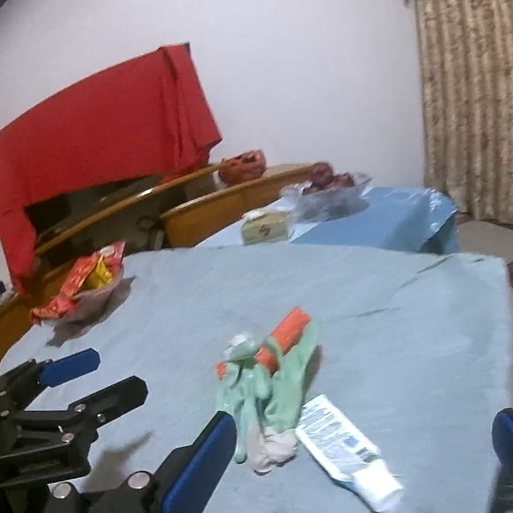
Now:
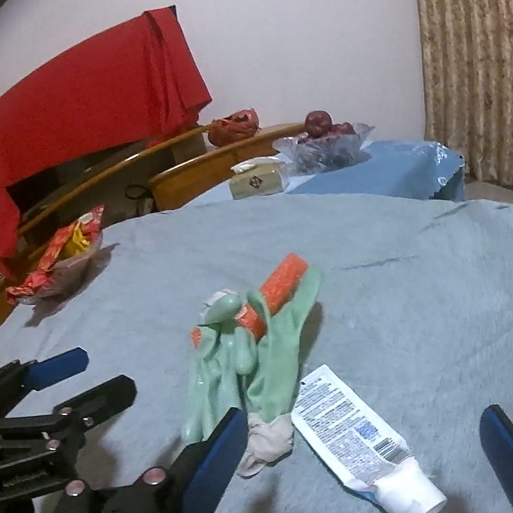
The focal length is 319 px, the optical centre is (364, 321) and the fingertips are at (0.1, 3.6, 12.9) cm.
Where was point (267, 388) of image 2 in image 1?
[279, 409]
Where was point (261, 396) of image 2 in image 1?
[274, 415]
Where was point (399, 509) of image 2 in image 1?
[369, 493]
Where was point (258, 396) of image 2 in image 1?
[272, 415]
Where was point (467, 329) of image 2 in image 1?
[432, 367]
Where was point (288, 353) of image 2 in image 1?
[295, 385]
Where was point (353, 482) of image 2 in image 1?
[339, 475]
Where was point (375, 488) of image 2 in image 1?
[353, 479]
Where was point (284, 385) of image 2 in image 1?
[292, 408]
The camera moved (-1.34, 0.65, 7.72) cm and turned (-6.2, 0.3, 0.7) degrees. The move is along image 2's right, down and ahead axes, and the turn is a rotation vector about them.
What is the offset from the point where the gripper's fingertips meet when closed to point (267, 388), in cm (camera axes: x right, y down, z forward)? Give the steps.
In image 1: (279, 409)
Lens distortion: too large to triangulate
Depth by eye ≈ 18.7 cm
Right of the camera ≈ -6.0 cm
Down from the camera ≈ 4.1 cm
Offset = (right, down, depth) - fingertips = (-6.0, 4.1, 18.7) - (0.1, 3.6, 12.9) = (-6.1, 0.5, 5.8) cm
If I closed now, would that point be between the fingertips? no
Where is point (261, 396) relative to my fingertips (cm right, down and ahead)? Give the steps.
In image 1: (274, 415)
Lens distortion: too large to triangulate
Depth by eye ≈ 18.6 cm
Right of the camera ≈ -6.4 cm
Down from the camera ≈ 4.6 cm
Offset = (right, down, depth) - fingertips = (-6.4, 4.6, 18.6) - (0.1, 3.6, 12.9) = (-6.5, 1.0, 5.7) cm
If I closed now, would that point be between the fingertips? no
